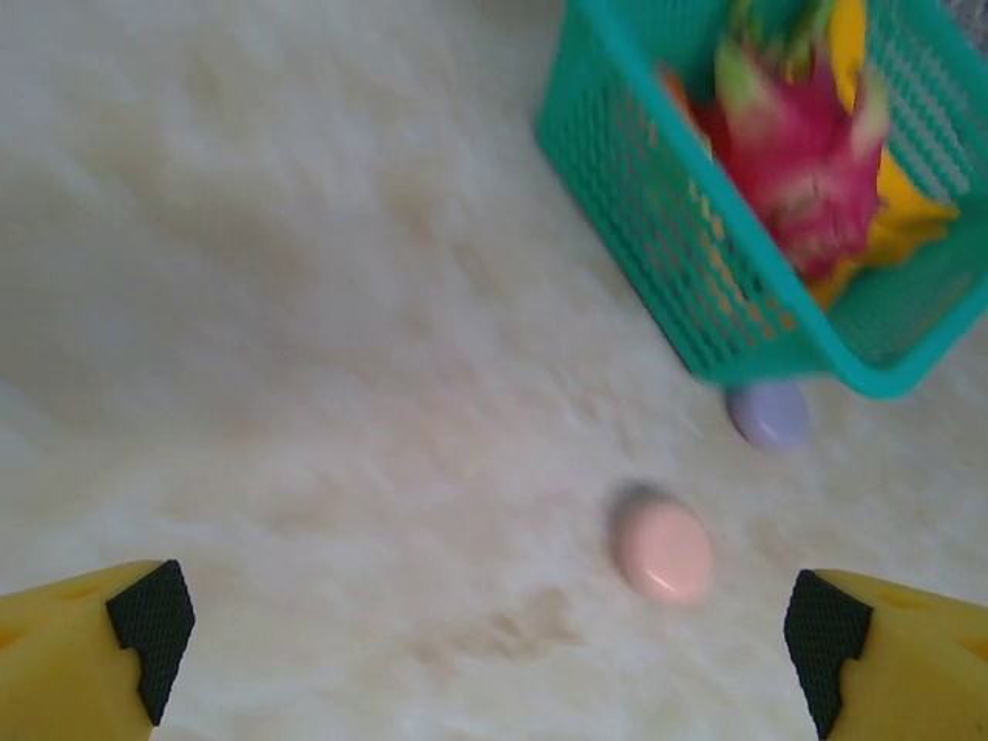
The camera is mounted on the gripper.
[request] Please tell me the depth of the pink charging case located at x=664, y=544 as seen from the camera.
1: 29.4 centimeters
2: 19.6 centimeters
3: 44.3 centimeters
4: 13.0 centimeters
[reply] 1
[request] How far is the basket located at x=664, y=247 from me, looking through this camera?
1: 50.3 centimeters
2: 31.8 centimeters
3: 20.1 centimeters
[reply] 2
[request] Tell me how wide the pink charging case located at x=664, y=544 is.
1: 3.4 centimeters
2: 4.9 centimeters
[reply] 2
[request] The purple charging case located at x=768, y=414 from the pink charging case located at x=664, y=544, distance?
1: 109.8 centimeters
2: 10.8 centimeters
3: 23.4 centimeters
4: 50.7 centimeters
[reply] 2
